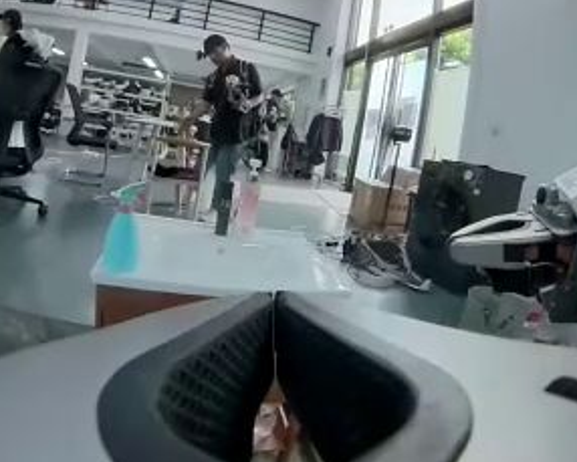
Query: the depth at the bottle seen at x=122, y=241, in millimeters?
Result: roughly 630mm
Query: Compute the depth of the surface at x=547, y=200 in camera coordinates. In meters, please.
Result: roughly 0.284m
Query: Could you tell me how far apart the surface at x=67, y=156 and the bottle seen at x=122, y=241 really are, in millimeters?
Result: roughly 4250mm
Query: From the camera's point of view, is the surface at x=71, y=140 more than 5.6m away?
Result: no
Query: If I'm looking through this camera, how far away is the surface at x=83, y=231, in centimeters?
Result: roughly 184.7cm
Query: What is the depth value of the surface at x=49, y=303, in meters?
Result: roughly 1.139m
